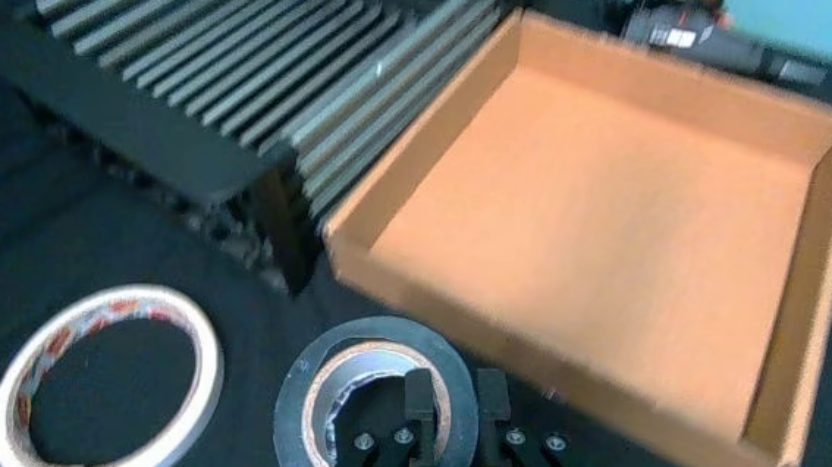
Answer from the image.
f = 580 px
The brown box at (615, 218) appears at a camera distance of 31cm.
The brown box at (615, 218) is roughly 20cm across.
